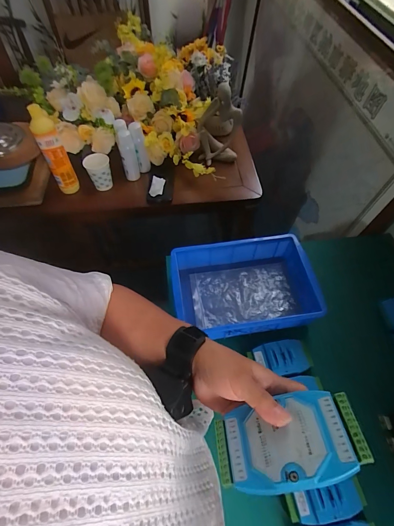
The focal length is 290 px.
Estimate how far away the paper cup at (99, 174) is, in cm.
84.8
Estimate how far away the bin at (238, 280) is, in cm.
62.1
